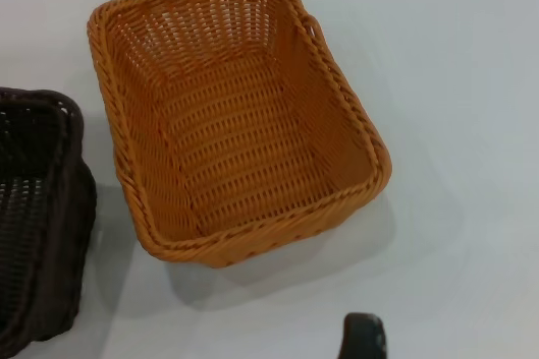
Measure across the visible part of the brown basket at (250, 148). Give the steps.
Real span ≈ 19.4 cm
Edges: (114, 149), (338, 70)
Apparent span = √((338 − 114)² + (149 − 70)²) = 238 px
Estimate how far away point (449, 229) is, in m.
0.531
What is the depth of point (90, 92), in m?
0.636
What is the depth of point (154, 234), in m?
0.442
